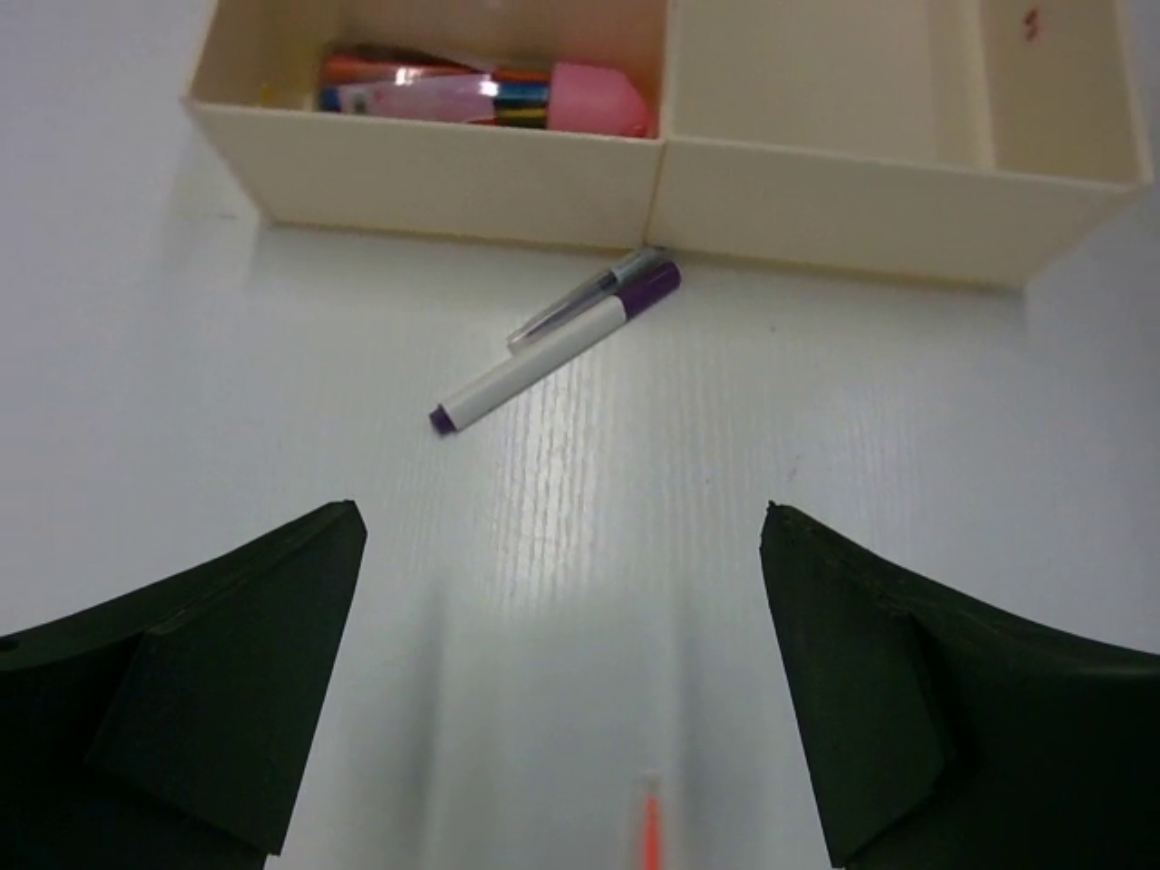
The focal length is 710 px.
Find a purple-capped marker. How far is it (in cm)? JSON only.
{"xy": [570, 339], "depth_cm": 30.1}
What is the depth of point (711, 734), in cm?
26.5
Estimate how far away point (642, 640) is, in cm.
27.3
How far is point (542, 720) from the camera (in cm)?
26.4
